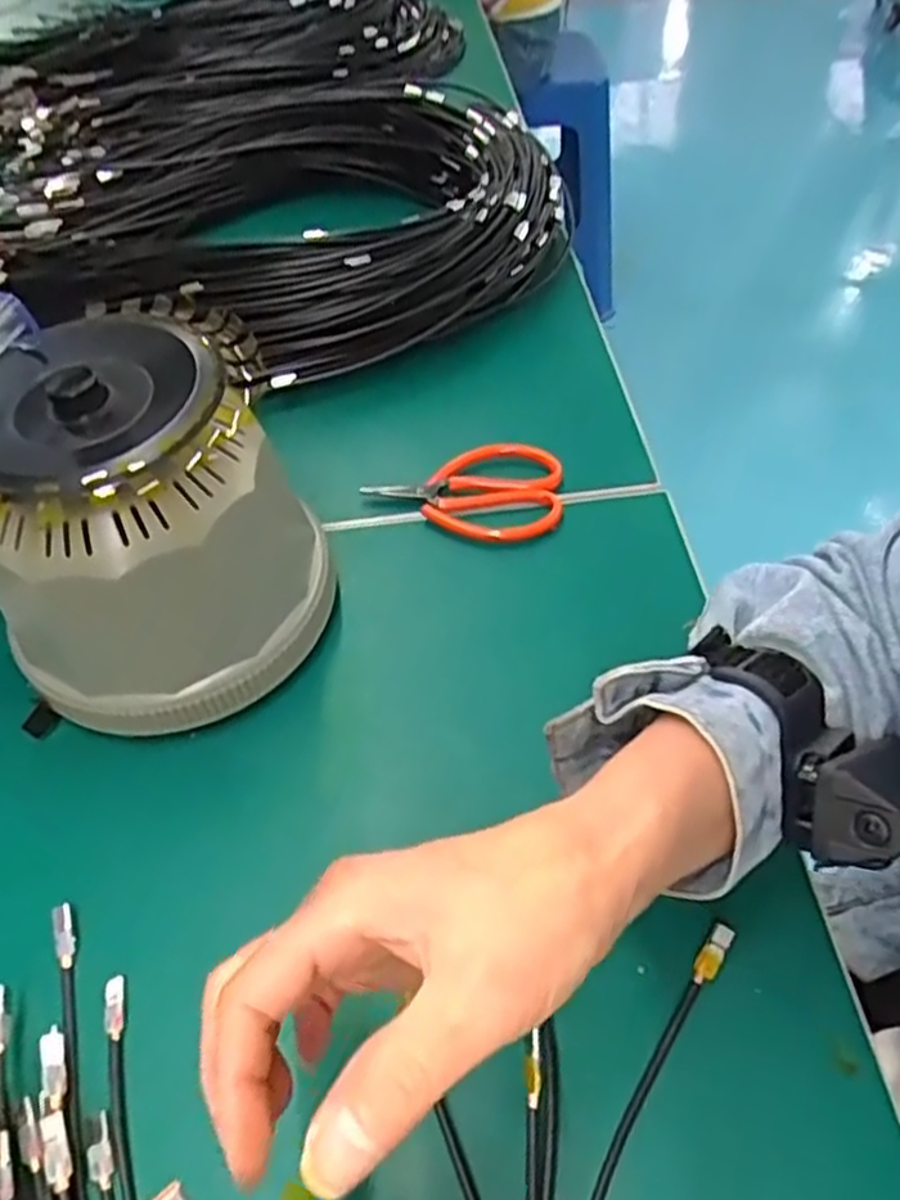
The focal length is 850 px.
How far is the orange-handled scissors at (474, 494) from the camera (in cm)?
49.1
